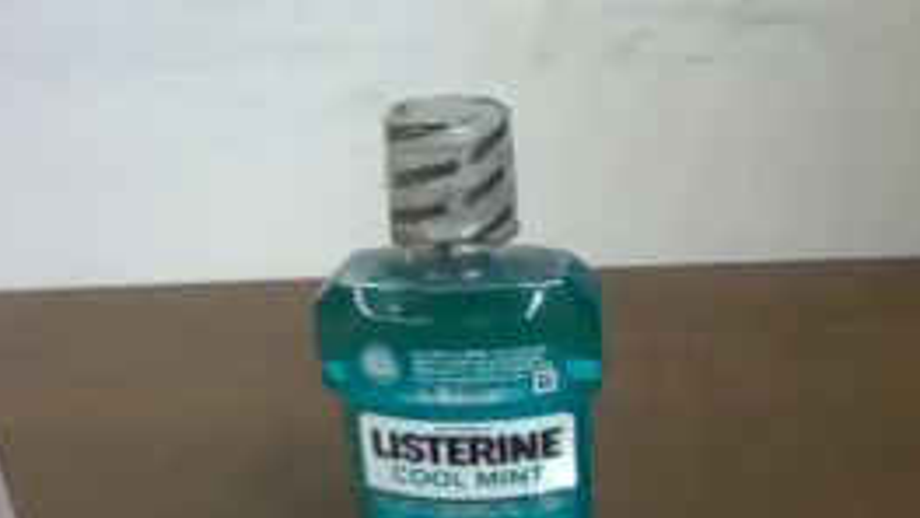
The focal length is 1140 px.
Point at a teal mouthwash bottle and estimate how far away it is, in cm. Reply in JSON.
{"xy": [456, 316], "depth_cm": 28.6}
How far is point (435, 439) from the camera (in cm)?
30.1
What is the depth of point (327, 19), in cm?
56.4
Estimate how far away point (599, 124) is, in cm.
59.8
